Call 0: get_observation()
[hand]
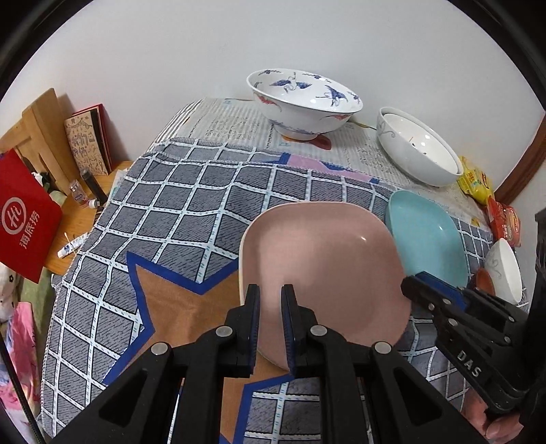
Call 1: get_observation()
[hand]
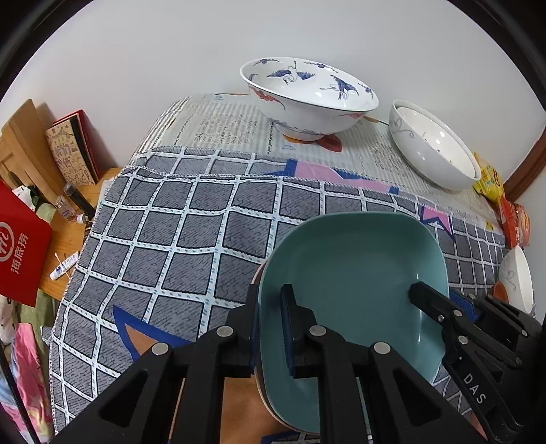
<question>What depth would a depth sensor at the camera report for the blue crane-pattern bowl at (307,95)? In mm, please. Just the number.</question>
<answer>280</answer>
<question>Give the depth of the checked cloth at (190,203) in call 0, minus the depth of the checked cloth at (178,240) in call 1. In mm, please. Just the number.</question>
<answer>41</answer>
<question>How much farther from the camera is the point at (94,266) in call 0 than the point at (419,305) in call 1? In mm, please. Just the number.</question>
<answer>21</answer>
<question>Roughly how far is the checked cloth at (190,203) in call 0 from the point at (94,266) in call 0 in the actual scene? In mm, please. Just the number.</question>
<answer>120</answer>
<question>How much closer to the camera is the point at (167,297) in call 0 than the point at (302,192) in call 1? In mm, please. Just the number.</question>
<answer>46</answer>
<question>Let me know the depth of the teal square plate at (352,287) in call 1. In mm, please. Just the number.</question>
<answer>138</answer>
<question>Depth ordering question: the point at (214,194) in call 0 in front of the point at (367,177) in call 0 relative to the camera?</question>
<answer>yes</answer>
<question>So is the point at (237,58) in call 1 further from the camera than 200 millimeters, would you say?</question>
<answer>yes</answer>
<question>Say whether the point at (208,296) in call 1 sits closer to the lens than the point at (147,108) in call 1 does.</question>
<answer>yes</answer>
